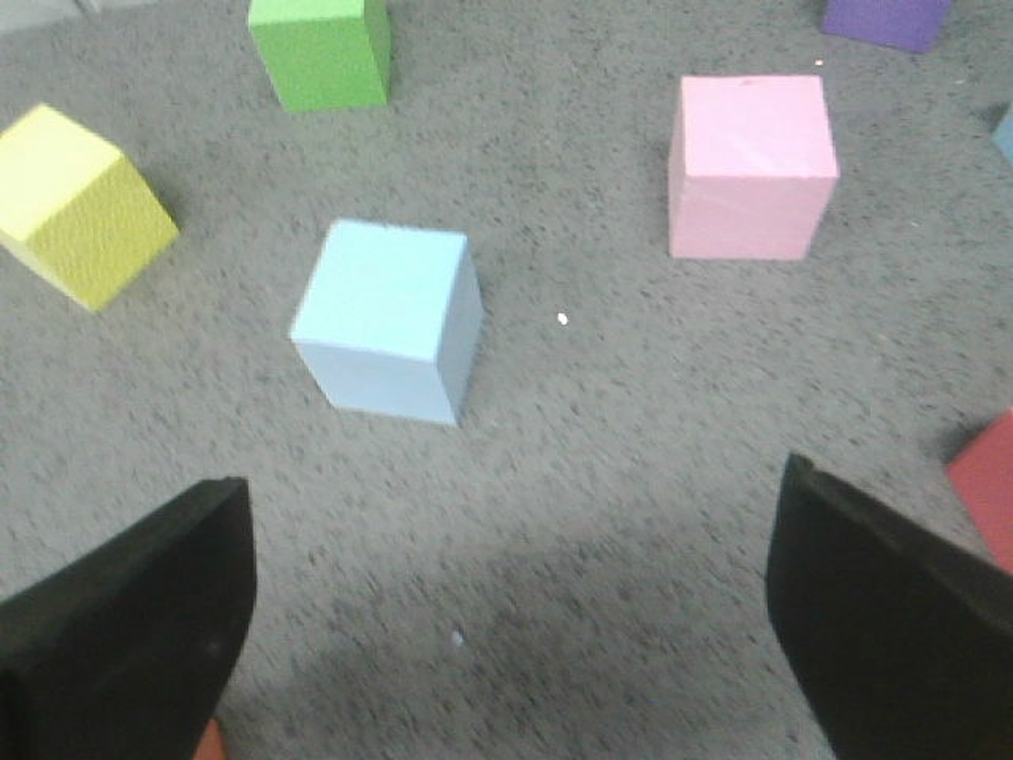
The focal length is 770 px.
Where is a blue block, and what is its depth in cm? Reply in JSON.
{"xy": [388, 320], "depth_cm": 30.5}
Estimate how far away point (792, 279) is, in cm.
36.9
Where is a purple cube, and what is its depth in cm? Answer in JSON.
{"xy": [906, 24], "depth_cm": 42.5}
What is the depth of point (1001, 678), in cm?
6.7
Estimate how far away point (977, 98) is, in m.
0.416
